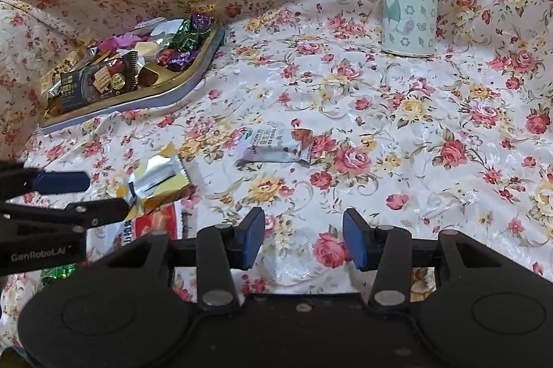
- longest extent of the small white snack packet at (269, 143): 6.0 cm
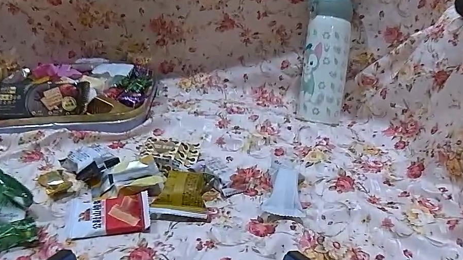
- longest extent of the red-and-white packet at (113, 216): 7.9 cm
